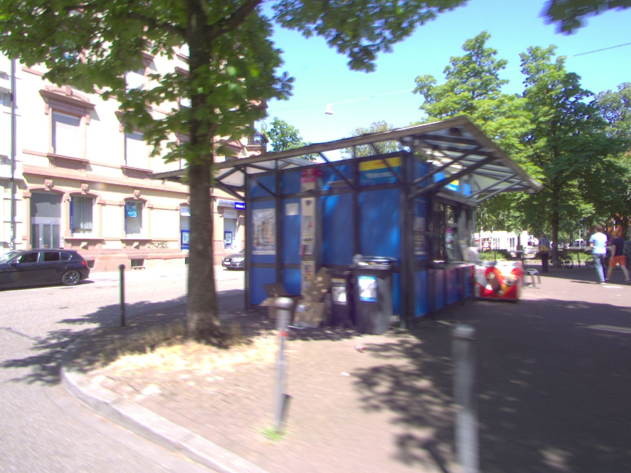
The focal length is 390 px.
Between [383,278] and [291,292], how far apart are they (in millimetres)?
2382

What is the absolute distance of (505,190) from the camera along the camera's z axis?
825 cm

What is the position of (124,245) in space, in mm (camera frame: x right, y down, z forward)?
(-10346, 471, 22031)

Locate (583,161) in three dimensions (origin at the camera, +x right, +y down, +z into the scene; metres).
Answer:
(12.17, -3.30, 17.04)

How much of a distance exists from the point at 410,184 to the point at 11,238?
19.1 metres

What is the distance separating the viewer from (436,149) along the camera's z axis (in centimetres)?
663

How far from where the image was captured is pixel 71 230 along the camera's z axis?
20.0 meters

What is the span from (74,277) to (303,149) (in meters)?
14.1

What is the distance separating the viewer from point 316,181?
677 cm

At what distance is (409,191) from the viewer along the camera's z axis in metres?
6.04

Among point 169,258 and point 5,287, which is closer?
point 5,287

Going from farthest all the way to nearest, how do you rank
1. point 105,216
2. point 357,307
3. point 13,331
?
point 105,216 > point 13,331 > point 357,307

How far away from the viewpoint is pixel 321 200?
689 centimetres

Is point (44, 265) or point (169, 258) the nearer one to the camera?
point (44, 265)

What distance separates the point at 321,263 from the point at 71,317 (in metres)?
5.47

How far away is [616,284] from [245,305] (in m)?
12.4

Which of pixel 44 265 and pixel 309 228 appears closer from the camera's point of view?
pixel 309 228

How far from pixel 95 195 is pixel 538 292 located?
68.4 feet

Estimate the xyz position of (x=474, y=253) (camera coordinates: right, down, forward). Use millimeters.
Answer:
(3408, 358, 8138)

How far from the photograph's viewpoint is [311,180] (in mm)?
6751

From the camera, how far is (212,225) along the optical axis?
5077 millimetres

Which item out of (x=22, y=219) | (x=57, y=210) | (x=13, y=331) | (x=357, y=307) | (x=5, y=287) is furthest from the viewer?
(x=57, y=210)

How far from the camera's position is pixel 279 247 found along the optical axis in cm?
754
